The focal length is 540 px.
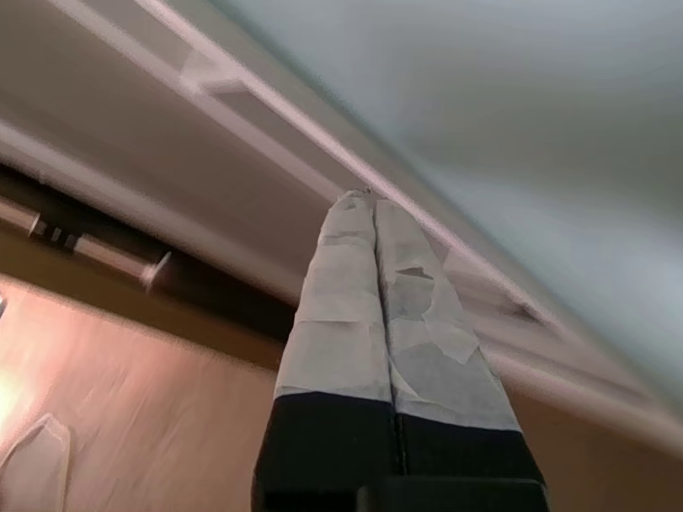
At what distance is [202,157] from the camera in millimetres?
531

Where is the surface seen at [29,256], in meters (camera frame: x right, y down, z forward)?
(-0.317, 0.000, 0.533)

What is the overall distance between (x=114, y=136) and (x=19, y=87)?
0.083 m

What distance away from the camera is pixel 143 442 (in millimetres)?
1240

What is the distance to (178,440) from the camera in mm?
1156

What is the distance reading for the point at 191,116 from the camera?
0.514 metres

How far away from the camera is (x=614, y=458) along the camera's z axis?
0.643 m

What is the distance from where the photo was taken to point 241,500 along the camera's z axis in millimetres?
969

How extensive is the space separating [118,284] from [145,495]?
75.6 centimetres

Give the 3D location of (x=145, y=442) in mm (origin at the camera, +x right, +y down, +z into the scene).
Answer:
(-454, 430, 1235)

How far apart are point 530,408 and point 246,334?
390mm

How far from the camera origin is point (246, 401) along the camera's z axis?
3.510 ft

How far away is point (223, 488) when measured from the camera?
1012 mm

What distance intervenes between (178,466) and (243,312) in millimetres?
563

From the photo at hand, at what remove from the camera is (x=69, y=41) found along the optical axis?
43.5 cm

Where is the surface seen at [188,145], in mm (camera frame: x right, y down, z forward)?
(-150, -108, 520)

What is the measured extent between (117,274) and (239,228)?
162 mm

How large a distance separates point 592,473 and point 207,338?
19.48 inches
